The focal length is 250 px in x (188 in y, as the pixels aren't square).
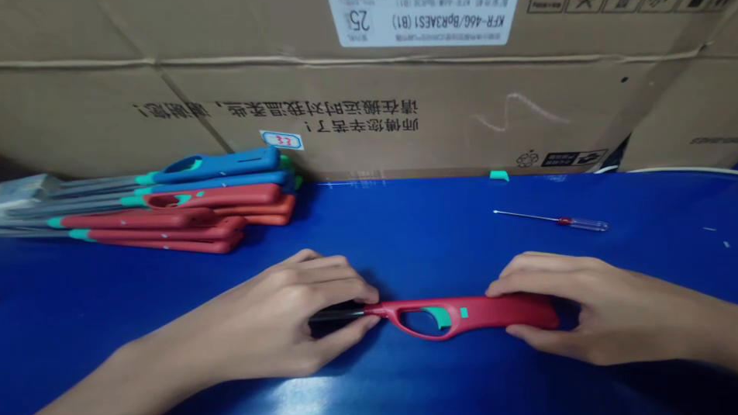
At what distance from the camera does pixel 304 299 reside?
0.145 meters

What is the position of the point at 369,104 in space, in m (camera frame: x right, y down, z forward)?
(0.005, -0.142, 0.292)

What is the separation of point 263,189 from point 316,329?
0.199m

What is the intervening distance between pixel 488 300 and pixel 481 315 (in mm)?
16

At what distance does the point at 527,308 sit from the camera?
0.536 feet

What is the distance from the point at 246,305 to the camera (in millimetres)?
151

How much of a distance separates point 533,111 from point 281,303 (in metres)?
0.339

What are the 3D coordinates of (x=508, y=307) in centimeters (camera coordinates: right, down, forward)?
(10.9, 10.5, 16.7)

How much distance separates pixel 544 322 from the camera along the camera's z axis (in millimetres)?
155

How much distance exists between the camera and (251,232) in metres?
0.310

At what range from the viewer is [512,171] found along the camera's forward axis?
0.339 m

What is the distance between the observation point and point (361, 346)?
178 millimetres

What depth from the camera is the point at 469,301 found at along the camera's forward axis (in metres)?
0.176

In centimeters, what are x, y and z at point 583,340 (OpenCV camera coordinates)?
(12.4, 10.3, 11.0)

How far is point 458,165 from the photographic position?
34.3 cm

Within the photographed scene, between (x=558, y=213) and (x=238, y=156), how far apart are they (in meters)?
0.453
